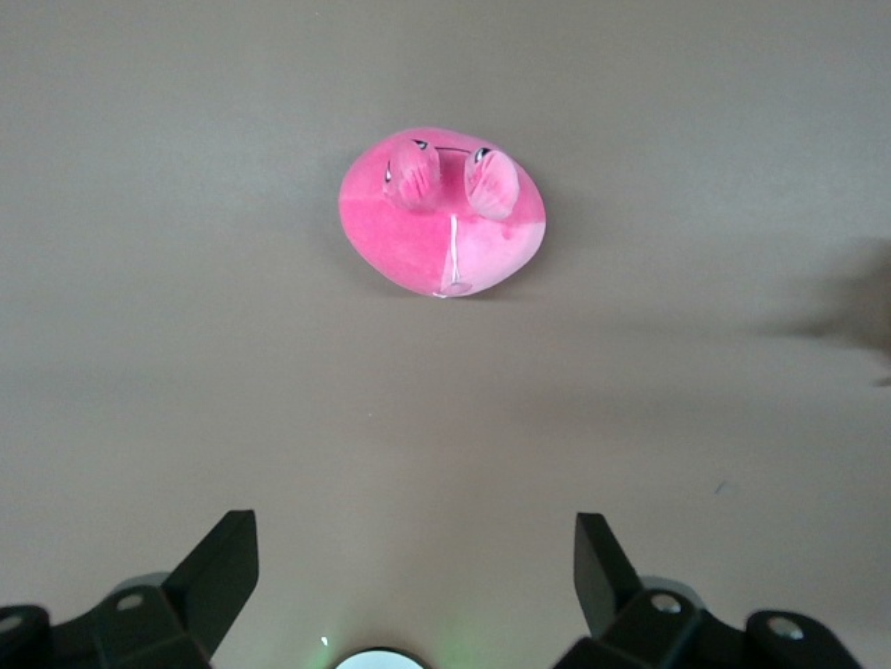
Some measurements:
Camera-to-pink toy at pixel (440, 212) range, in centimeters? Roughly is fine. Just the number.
43

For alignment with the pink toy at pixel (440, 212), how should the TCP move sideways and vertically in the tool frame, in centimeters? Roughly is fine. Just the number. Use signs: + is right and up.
[0, 14]

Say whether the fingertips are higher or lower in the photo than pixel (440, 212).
lower

